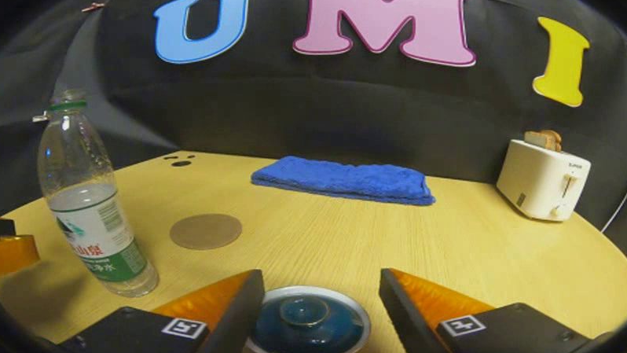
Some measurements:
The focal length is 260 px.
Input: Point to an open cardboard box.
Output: Open cardboard box not found.
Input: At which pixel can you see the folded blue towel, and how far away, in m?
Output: (x=342, y=179), 0.499 m
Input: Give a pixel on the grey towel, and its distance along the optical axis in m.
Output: Not in frame.
